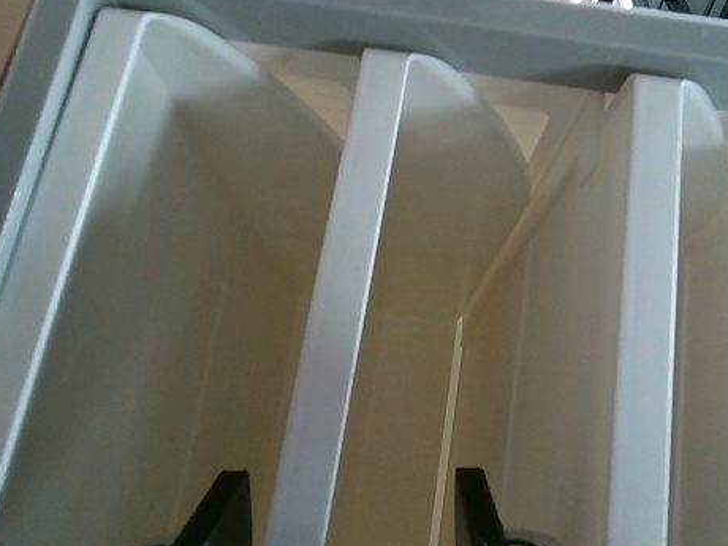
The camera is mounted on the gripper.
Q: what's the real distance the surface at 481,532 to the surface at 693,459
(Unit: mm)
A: 133 millimeters
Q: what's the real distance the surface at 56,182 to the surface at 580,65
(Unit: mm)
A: 130 millimeters
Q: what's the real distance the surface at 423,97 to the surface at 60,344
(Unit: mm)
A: 116 millimeters
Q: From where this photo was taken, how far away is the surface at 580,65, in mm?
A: 155 millimeters
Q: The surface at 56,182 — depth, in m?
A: 0.140 meters
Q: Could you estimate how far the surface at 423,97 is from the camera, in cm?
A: 17.1 centimeters
